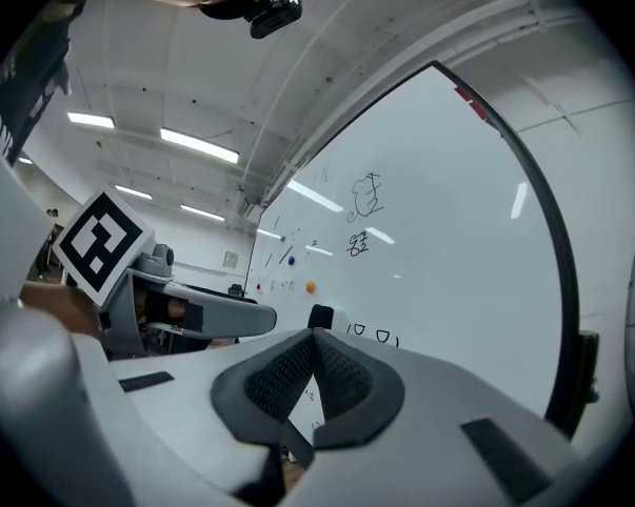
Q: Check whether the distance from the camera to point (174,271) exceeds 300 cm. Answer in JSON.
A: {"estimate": true}
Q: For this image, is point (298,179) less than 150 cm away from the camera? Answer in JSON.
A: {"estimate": true}
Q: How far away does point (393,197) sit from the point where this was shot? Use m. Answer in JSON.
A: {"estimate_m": 0.247}
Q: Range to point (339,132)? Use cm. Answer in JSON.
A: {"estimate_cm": 46.1}
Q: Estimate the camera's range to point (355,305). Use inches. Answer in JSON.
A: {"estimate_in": 10.2}
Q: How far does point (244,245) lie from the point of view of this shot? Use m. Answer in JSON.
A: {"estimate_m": 5.128}
